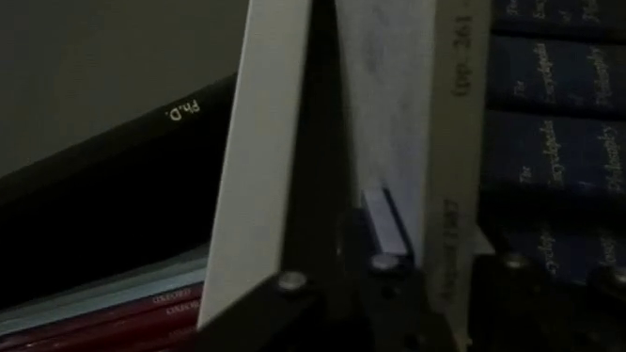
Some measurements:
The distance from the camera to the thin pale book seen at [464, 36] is 0.120 metres.
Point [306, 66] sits 0.257 metres from the camera.
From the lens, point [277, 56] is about 0.253 metres away.
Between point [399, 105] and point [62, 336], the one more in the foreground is point [399, 105].
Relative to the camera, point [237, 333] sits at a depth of 0.108 metres.
